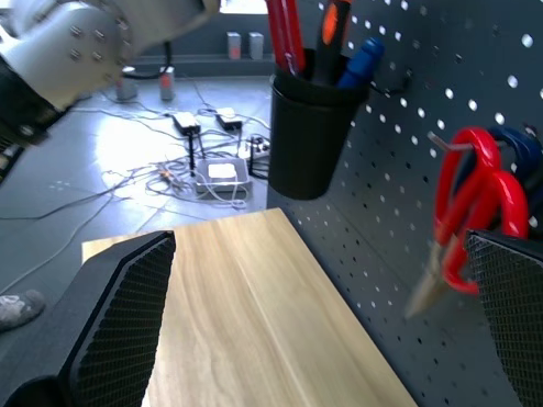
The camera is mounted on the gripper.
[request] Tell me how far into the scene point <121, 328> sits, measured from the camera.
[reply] 7.2 centimetres
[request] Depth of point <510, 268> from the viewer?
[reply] 8.6 centimetres
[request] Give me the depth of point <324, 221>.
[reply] 54.4 centimetres
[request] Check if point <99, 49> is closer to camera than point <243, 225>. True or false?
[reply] true
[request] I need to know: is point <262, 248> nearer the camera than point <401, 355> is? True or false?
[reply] false
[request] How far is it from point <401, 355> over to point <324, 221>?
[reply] 18.7 centimetres
